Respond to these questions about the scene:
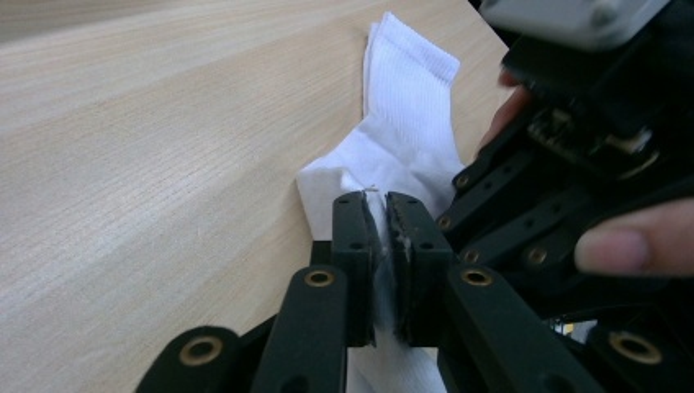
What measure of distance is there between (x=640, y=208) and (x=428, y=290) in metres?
0.075

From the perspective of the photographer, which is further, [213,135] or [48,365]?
[213,135]

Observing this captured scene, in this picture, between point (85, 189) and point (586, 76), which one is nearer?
point (586, 76)

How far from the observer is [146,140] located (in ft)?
0.467

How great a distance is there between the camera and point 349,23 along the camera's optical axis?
258 millimetres

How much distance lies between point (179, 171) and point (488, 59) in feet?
1.126

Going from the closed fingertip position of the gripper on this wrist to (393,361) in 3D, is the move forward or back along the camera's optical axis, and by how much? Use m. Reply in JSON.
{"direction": "back", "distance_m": 0.028}

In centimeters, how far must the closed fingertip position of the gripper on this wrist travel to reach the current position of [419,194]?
8.6

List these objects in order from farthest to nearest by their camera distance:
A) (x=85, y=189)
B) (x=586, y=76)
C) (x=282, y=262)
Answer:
1. (x=282, y=262)
2. (x=85, y=189)
3. (x=586, y=76)

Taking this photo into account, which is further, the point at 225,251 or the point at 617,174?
the point at 225,251

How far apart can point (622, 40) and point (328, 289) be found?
0.303 ft

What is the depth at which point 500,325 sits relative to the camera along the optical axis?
0.056 metres

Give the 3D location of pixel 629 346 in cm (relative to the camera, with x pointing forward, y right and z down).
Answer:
(5.5, 4.4, 2.3)

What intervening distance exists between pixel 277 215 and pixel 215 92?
67 millimetres

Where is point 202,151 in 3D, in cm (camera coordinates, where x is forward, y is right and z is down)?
(15.3, -6.3, -2.0)

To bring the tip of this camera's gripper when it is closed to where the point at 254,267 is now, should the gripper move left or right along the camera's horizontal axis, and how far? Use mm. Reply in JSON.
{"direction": "left", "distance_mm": 47}

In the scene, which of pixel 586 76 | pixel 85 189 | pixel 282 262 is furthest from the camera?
pixel 282 262

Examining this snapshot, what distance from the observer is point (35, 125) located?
0.406ft

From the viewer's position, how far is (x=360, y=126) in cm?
20.3

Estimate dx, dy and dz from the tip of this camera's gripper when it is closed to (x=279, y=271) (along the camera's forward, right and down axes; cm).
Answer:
(3.5, -3.8, 2.4)

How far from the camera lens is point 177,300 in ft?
0.407

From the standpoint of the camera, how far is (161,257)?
0.416 ft

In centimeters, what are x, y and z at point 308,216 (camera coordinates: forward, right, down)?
(16.2, -1.8, 0.9)

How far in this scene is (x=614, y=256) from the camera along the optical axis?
100 millimetres

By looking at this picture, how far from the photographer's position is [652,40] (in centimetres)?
8.7

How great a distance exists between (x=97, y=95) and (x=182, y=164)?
4.1 centimetres

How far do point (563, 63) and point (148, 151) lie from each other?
14.9cm
